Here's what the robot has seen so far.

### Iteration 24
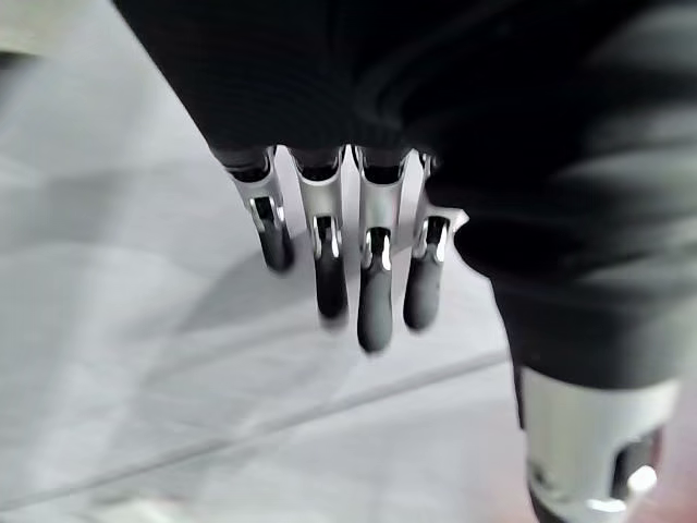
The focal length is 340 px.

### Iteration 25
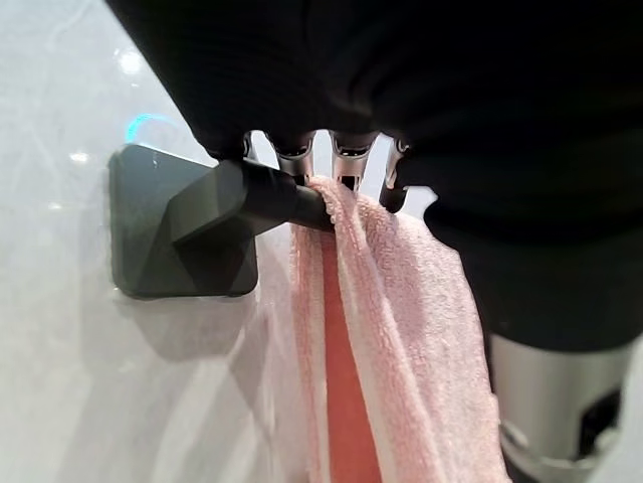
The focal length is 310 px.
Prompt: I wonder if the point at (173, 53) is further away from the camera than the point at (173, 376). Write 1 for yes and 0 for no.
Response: 0

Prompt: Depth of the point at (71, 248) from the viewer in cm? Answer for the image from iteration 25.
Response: Depth: 13.3cm.

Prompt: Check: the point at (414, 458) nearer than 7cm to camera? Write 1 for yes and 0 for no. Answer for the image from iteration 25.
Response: 0

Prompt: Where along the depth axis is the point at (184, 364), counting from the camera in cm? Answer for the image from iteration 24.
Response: That's 23.7cm.

